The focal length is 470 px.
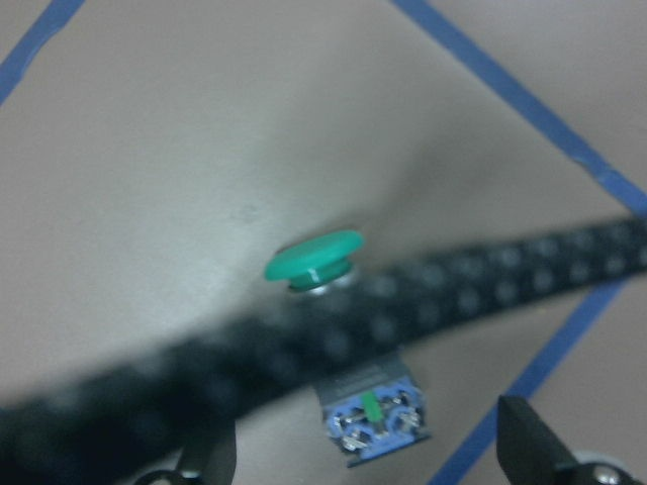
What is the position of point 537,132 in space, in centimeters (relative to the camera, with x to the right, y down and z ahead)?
(8.4, -4.4, 18.6)

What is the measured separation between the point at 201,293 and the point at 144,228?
3.5cm

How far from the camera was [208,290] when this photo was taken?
7.47 inches

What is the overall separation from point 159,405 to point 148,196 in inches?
3.17

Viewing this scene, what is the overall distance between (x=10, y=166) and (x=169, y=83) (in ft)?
0.234

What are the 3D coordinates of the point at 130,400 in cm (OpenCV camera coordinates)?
(-6.8, 5.4, 16.3)

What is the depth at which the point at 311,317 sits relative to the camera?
0.185m

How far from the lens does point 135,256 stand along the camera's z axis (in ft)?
0.619

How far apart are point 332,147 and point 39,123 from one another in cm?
11.6

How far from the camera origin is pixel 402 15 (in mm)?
183

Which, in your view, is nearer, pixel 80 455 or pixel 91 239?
pixel 80 455

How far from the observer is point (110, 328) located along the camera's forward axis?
19.0 cm

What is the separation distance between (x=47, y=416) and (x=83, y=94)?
0.399 feet

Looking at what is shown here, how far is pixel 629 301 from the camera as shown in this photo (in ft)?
0.628

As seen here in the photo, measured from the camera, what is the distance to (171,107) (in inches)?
7.28

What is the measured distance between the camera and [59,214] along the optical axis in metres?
0.187

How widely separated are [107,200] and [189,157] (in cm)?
3.7

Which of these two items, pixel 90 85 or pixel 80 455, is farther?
pixel 90 85

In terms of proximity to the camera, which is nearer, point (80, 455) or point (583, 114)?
point (80, 455)

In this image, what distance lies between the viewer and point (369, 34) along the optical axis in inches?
7.25

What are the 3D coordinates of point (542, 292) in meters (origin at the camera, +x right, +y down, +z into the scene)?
(0.088, 0.020, 0.192)
